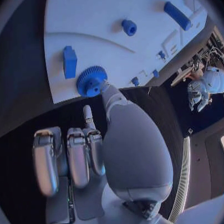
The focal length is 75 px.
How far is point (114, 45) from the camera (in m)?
0.092
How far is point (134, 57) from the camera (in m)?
0.135
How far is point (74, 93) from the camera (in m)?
0.141
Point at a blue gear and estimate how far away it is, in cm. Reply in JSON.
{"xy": [91, 80], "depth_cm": 11.4}
